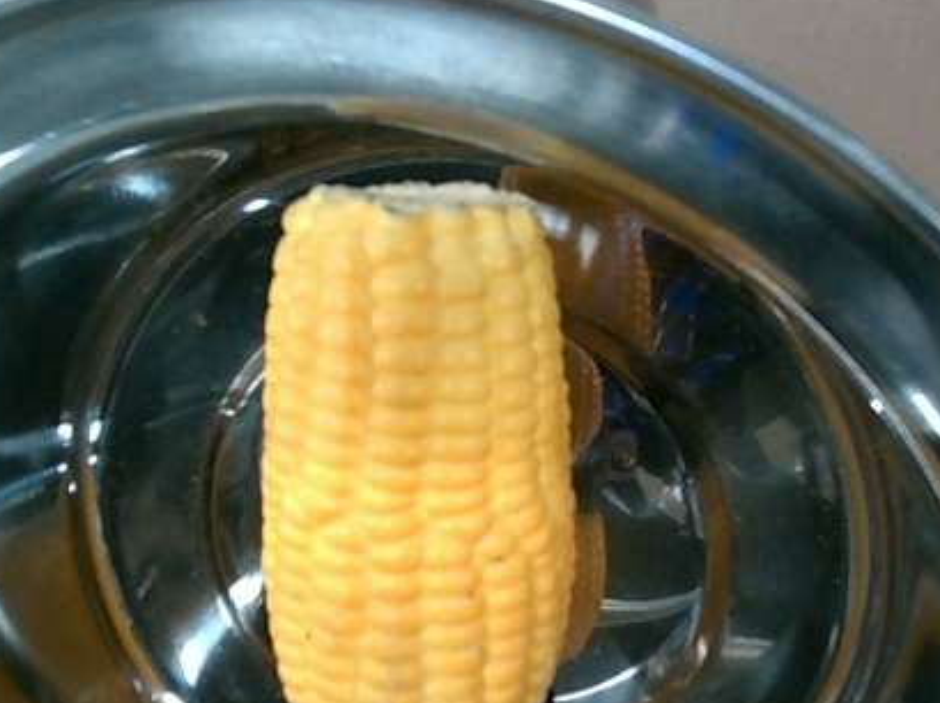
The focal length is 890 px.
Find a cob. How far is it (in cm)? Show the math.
Location: (419, 497)
Opposite edges: (265, 561), (573, 561)
Size in the image = 573 - 265 = 308 px
Physical size: about 4.2 cm
Distance = focal length * physical size / size in the image = 890 * 4.2 / 308 = 12.1 cm
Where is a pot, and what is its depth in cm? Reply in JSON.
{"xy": [899, 607], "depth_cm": 15.9}
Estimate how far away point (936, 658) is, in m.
0.146
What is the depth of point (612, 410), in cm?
20.2
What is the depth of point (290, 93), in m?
0.120
